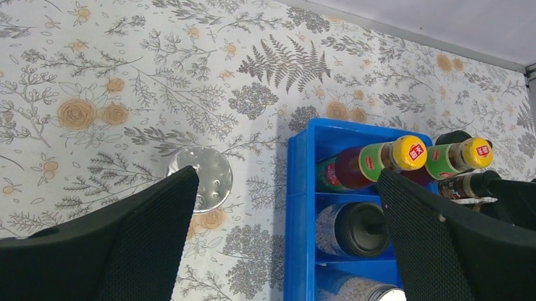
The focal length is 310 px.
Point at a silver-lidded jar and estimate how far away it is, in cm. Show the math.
Pixel: (201, 157)
Edge pixels: (182, 149), (222, 202)
Size in pixels = √((222 - 182)² + (202 - 149)²) = 66 px
Real size ≈ 5.5 cm
Depth = focal length · real size / size in pixels = 310 · 5.5 / 66 = 25.8 cm
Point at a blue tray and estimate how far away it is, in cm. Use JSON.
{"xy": [331, 135], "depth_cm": 42.8}
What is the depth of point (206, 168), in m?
0.264
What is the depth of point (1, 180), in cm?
32.8
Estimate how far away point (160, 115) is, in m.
0.406
